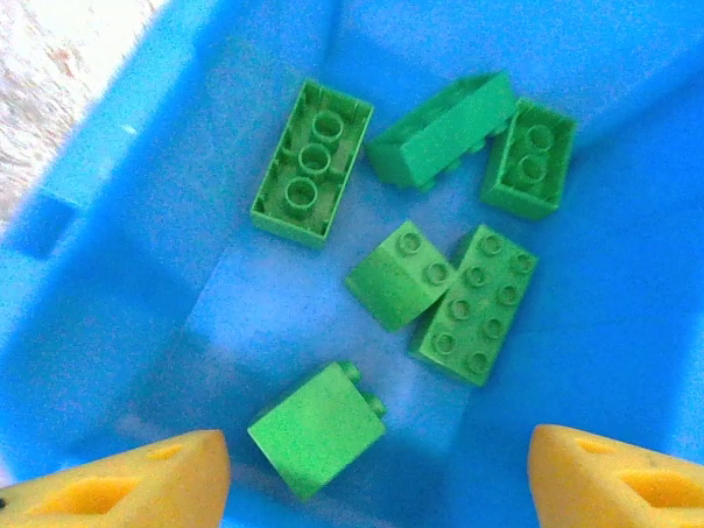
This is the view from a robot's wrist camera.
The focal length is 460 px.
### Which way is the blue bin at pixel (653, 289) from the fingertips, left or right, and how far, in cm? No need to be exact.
It's 8 centimeters right.

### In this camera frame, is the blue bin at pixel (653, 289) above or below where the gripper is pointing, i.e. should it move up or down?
It has to go up to point at the blue bin at pixel (653, 289).

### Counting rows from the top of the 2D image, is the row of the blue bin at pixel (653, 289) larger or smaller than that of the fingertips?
The row number is smaller for the blue bin at pixel (653, 289).

